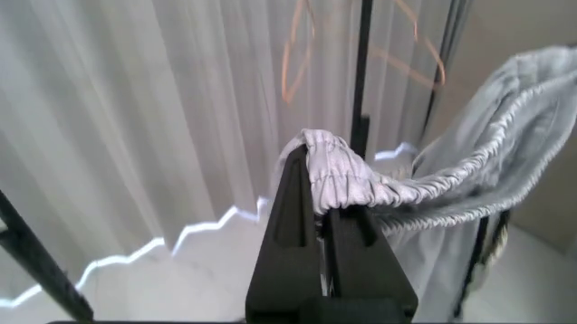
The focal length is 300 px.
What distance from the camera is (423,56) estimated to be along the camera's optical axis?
163.2 cm

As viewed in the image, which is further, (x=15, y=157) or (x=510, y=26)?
(x=510, y=26)

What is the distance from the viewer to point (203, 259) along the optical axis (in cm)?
130.5

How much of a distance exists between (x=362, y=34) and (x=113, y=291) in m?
1.322

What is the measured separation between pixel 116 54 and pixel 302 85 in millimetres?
752

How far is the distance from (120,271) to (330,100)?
49.16 inches

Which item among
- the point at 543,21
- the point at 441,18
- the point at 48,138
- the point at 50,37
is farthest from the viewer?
the point at 441,18

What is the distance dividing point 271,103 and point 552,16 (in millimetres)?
1122

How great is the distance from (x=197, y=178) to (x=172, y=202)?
0.156 meters

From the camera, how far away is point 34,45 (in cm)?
84.9

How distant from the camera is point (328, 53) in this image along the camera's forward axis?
1.351 m

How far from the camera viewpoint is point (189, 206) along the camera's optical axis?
1.376 m

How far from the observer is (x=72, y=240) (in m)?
1.178

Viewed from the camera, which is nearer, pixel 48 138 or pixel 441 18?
pixel 48 138

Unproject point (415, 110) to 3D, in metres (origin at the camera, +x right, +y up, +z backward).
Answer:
(0.787, 0.318, -1.815)

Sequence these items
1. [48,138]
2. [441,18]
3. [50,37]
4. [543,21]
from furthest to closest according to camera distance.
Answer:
[441,18] → [543,21] → [48,138] → [50,37]

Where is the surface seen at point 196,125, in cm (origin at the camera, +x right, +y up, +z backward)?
(-37.8, 15.1, -120.1)

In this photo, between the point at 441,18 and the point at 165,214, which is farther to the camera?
the point at 441,18

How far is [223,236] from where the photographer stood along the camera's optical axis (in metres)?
1.410

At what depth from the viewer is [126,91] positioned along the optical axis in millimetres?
1022

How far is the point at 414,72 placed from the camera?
165.7cm

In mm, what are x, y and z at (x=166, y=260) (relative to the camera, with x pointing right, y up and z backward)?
(-550, -443, -1309)

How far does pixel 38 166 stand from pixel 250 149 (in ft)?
2.579
